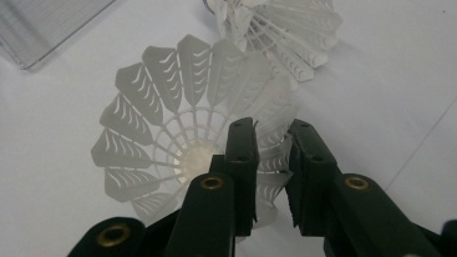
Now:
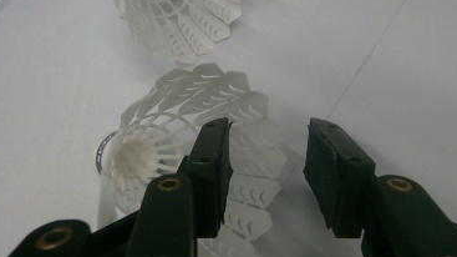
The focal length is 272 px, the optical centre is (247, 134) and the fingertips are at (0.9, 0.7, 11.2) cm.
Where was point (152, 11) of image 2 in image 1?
[243, 45]
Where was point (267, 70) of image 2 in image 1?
[347, 114]
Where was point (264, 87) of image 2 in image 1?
[344, 129]
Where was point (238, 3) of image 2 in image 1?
[326, 50]
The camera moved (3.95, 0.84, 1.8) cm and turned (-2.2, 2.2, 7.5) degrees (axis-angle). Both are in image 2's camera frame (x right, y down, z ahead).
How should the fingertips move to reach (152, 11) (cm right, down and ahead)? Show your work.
Same point in image 1: (243, 45)
Lens distortion: small
Corrected for the turn = (243, 45) rotated by (2.2, -2.2, -7.5) degrees = (220, 35)
Shift in x = 220 − 152 = 68 px
Pixels from centre = 220 − 247 = -27 px
Depth = (focal length × move right − pixels from centre × move ahead) / shift = (272 × 3.95 − (-27) × 1.8) / 68 = (1074.4 − (-48.6)) / 68 = 1123 / 68 = 16.5 cm
Right of the camera = (x − centre x) × depth / focal length = (152 − 247) × 16.5 / 272 = -5.8 cm
Down from the camera = (y − centre y) × depth / focal length = (11 − 134) × 16.5 / 272 = -7.5 cm
From the fingertips = (right, down, depth) − fingertips = (-5.8, -7.5, 16.5) − (0.9, 0.7, 11.2) = (-6.7, -8.2, 5.3) cm
Between the fingers? no
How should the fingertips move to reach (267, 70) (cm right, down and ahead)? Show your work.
Same point in image 1: (347, 114)
Lens distortion: small
Corrected for the turn = (347, 114) rotated by (2.2, -2.2, -7.5) degrees = (332, 92)
Shift in x = 332 − 267 = 65 px
Pixels from centre = 332 − 247 = 85 px
Depth = (focal length × move right − pixels from centre × move ahead) / shift = (272 × 3.95 − 85 × 1.8) / 65 = (1074.4 − 153) / 65 = 921.4 / 65 = 14.2 cm
Right of the camera = (x − centre x) × depth / focal length = (267 − 247) × 14.2 / 272 = 1.0 cm
Down from the camera = (y − centre y) × depth / focal length = (70 − 134) × 14.2 / 272 = -3.3 cm
From the fingertips = (right, down, depth) − fingertips = (1.0, -3.3, 14.2) − (0.9, 0.7, 11.2) = (0.1, -4.0, 3.0) cm
Between the fingers? no
